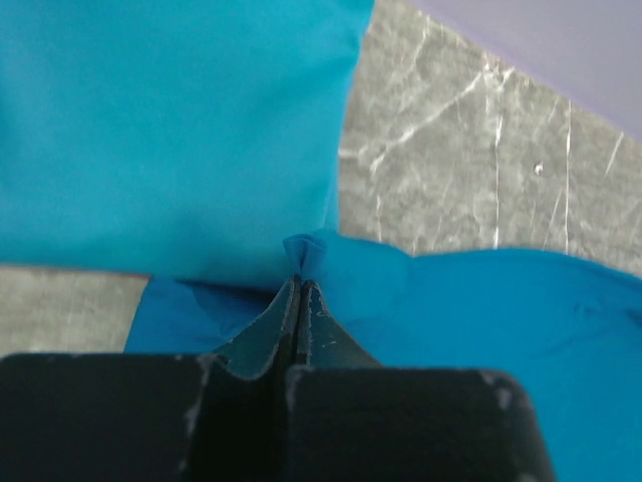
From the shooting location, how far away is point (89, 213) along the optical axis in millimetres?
175

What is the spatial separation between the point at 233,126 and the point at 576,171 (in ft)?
1.273

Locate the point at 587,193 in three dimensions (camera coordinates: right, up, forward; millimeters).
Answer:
(293, 55, 425)

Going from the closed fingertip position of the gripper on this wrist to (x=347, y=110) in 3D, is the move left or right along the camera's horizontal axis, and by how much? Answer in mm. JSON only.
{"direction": "right", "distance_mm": 29}

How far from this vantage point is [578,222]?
1.366ft

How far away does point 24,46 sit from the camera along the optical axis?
174mm

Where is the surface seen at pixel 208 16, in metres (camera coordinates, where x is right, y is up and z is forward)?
(-0.058, 0.118, 0.202)

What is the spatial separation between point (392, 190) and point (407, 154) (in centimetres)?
3.6

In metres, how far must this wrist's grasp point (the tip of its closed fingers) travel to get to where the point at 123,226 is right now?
0.093

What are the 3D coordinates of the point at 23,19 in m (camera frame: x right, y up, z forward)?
(-0.134, 0.101, 0.176)

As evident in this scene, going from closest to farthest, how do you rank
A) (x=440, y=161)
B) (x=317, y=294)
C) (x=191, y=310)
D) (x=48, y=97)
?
(x=317, y=294) → (x=48, y=97) → (x=191, y=310) → (x=440, y=161)

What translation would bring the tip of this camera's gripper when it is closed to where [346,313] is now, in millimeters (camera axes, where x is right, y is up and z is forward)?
(27, -37, 158)

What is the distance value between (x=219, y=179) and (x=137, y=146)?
0.132ft

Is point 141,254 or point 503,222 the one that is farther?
point 503,222

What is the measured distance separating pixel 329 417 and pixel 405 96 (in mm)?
349

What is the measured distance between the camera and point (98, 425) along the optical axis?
30 mm

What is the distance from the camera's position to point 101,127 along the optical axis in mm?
180

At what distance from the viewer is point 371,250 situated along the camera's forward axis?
309 mm

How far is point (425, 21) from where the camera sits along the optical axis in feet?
1.164

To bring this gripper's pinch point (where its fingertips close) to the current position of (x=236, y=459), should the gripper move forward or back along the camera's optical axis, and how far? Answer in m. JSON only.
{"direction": "back", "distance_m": 0.099}

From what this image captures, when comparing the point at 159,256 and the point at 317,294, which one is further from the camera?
the point at 159,256

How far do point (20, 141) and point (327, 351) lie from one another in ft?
0.565

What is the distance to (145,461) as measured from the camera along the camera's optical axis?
2.8cm

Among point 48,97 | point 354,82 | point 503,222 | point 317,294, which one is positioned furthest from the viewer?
point 503,222

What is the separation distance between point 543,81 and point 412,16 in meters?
0.165

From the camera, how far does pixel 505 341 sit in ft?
1.195
